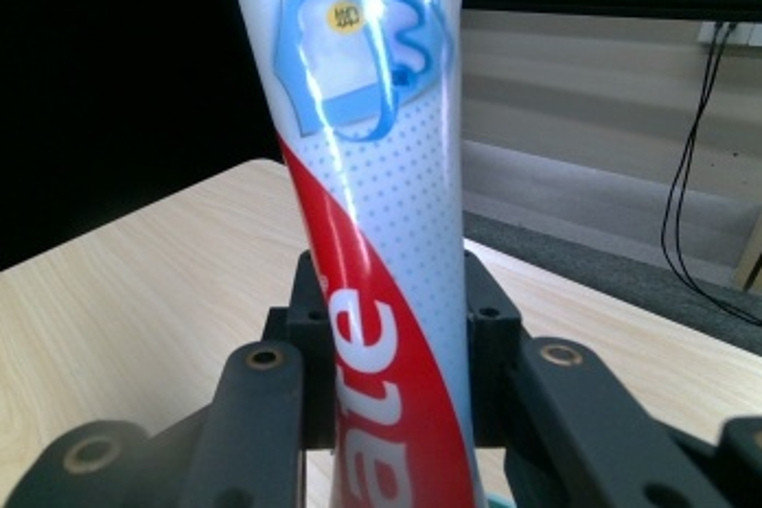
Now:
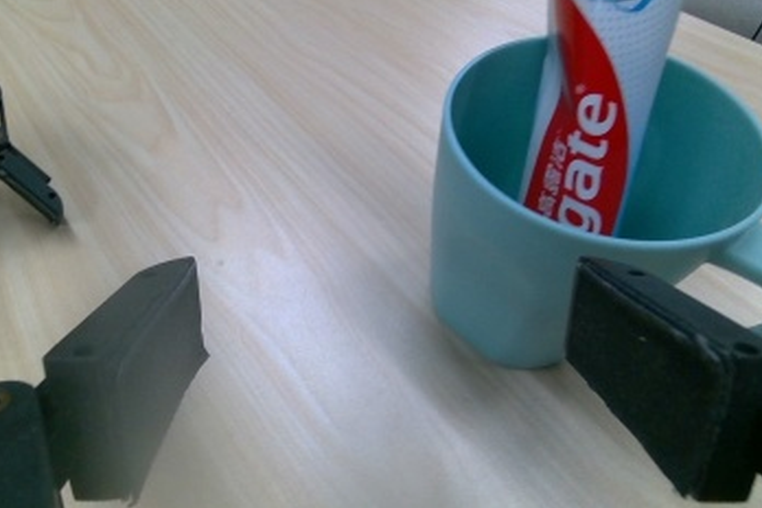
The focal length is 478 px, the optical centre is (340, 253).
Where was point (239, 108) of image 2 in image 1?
hidden
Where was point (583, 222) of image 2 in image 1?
out of view
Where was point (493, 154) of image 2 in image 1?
out of view
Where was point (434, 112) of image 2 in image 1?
hidden
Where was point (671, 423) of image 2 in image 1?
on the gripper
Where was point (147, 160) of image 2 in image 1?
out of view
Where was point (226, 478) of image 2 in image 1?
out of view
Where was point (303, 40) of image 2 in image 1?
[209, 359]
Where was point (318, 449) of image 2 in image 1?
out of view
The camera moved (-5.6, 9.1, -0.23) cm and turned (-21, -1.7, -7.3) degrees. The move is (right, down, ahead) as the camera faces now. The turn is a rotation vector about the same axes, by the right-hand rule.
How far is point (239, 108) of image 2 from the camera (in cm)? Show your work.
Match in image 1: hidden, so can't triangulate
Depth by eye ~ 30.2 cm
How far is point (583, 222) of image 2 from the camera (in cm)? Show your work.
Match in image 1: out of view, so can't triangulate
Depth by eye ~ 14.2 cm
